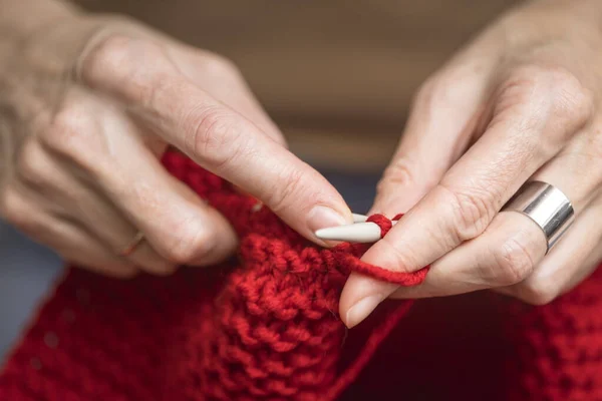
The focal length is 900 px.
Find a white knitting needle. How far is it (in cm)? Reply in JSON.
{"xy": [352, 232], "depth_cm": 25.3}
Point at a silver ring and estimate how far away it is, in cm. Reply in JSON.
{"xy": [544, 209], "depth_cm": 26.9}
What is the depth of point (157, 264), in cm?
32.3
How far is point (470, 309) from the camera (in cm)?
35.4
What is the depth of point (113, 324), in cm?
35.8
